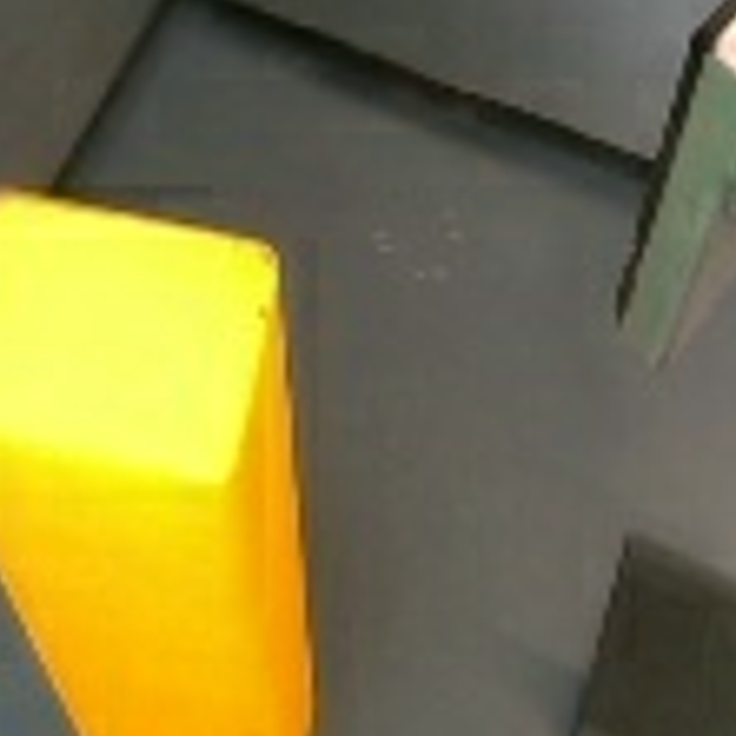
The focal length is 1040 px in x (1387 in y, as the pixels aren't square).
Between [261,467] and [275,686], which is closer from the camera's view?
[261,467]

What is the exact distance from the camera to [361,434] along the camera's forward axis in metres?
0.322

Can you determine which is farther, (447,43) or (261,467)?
(447,43)

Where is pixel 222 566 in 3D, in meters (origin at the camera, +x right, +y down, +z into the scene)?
(-0.023, 0.023, 0.166)

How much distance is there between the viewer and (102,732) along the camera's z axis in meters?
0.236

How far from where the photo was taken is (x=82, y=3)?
1.189 ft

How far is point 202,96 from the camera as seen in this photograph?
378mm

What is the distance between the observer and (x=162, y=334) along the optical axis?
0.510 feet

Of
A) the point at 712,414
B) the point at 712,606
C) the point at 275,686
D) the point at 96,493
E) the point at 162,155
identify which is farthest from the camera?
the point at 162,155

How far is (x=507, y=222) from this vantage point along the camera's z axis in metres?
0.356

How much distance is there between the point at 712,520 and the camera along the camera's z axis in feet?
1.020

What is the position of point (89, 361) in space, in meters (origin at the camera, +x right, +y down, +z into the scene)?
(-0.041, -0.001, 0.154)

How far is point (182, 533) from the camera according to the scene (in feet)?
0.523

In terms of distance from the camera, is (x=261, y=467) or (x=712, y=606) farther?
(x=712, y=606)

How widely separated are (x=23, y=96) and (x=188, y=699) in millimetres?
196

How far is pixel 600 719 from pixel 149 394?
0.170m

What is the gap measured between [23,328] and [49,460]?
0.016 meters

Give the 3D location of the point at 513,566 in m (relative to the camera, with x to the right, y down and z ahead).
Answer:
(0.042, 0.042, 0.305)

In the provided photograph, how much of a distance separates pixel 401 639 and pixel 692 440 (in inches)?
4.02

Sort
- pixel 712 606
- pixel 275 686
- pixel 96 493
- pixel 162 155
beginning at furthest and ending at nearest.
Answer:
pixel 162 155 > pixel 712 606 > pixel 275 686 > pixel 96 493

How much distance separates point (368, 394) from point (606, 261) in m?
0.089

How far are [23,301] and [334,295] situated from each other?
7.50 inches

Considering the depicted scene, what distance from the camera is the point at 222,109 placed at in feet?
1.232
